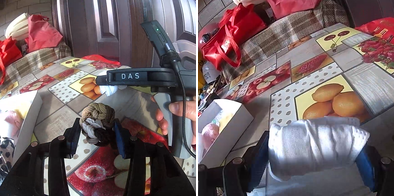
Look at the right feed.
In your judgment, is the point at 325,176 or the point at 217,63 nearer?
the point at 325,176

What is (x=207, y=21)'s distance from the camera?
2.724 ft

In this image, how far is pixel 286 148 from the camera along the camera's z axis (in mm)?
94

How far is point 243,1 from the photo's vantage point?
603 mm

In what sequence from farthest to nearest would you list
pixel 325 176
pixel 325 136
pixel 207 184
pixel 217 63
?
pixel 217 63 → pixel 325 176 → pixel 325 136 → pixel 207 184

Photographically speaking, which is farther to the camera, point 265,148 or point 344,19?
point 344,19

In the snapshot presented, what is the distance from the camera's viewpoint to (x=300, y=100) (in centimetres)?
24.8

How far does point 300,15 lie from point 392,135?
23.73 inches

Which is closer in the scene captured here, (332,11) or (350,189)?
(350,189)

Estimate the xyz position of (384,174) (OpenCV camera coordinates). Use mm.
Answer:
(48, 43, 58)

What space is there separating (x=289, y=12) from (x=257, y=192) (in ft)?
2.180

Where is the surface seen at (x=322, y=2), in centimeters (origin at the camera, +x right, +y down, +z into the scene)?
(10.4, -42.0, 50.1)

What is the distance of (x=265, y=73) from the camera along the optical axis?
462 millimetres

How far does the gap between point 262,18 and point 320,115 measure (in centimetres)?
70.7

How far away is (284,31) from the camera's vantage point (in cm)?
61.3

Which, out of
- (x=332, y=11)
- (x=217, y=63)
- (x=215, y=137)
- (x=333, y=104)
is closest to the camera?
(x=333, y=104)

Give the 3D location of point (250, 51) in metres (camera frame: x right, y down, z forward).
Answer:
(-0.243, -0.237, 0.677)

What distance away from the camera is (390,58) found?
0.192 meters

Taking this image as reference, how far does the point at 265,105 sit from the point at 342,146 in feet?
0.767

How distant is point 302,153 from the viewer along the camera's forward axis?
0.091 m

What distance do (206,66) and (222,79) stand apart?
0.168 meters

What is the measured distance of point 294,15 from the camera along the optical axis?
556 millimetres

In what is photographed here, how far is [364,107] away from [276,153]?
124 mm
